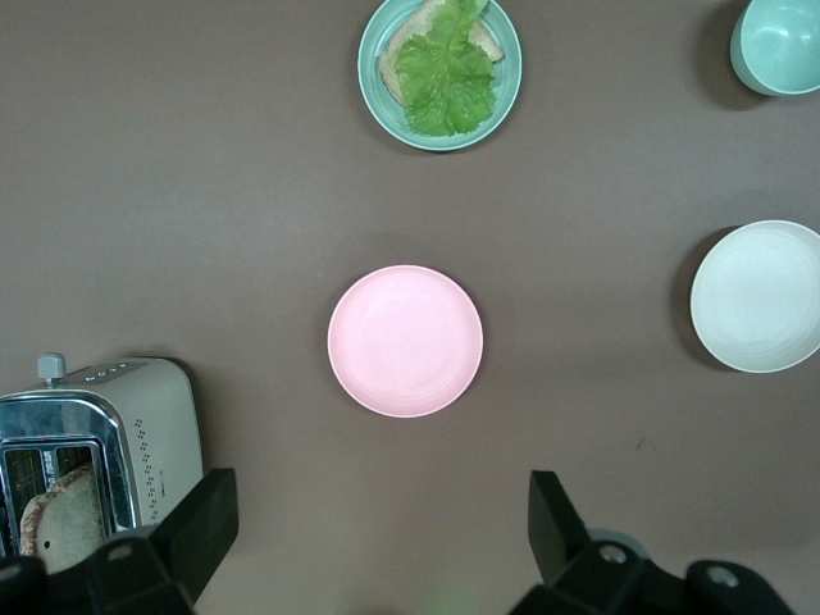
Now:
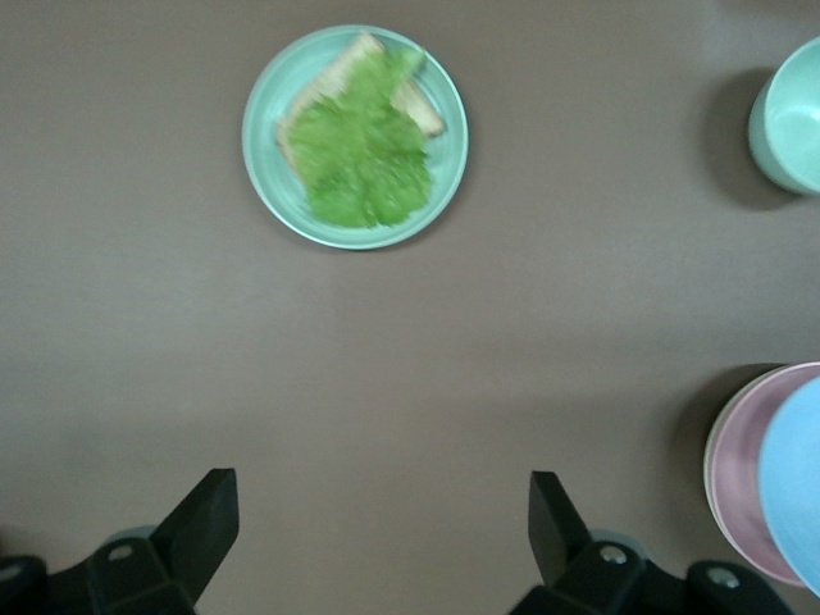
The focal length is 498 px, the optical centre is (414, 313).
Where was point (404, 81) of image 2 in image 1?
[474, 21]
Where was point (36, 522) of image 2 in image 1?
[221, 359]
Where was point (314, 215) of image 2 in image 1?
[409, 127]
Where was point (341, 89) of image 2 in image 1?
[429, 29]
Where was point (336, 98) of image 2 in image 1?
[426, 36]
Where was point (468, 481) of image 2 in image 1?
[524, 317]
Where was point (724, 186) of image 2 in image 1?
[711, 92]
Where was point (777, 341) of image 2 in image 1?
[746, 208]
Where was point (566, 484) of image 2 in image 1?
[594, 317]
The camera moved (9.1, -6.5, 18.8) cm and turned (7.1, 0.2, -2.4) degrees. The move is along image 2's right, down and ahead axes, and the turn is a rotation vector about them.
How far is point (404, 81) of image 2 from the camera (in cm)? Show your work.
In image 1: (474, 21)
Lens distortion: small
Without the rotation = (474, 21) rotated by (-7.1, -0.2, 2.4) degrees = (479, 101)
Disparity in x = 479 - 404 = 75 px
Pixels from centre = 479 - 414 = 65 px
Depth = (focal length * move right - pixels from centre * move ahead) / disparity = (498 * 9.1 - 65 * 18.8) / 75 = (4531.8 - 1222) / 75 = 3309.8 / 75 = 44.1 cm
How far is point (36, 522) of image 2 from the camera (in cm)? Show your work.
In image 1: (221, 359)
Lens distortion: small
Without the rotation = (221, 359) rotated by (-7.1, -0.2, 2.4) degrees = (212, 414)
Disparity in x = 212 - 36 = 176 px
Pixels from centre = 212 - 414 = -202 px
Depth = (focal length * move right - pixels from centre * move ahead) / disparity = (498 * 9.1 - (-202) * 18.8) / 176 = (4531.8 - (-3797.6)) / 176 = 8329.4 / 176 = 47.3 cm
